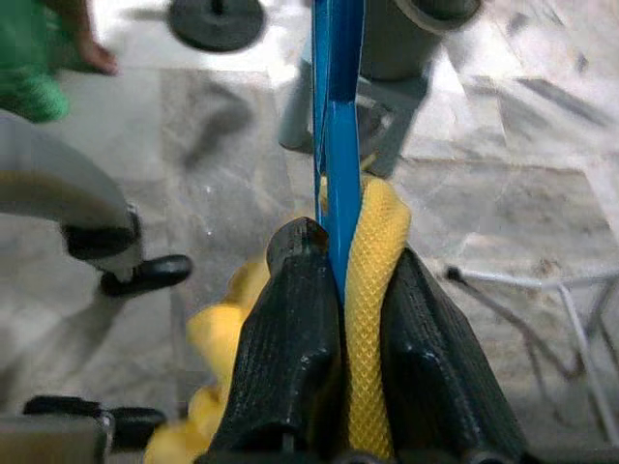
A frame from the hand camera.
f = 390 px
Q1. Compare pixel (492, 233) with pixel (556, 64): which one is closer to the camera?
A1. Pixel (492, 233).

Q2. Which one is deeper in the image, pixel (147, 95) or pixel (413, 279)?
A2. Pixel (147, 95).

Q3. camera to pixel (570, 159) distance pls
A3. 43.8 inches.

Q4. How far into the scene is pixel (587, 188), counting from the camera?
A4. 42.6 inches.

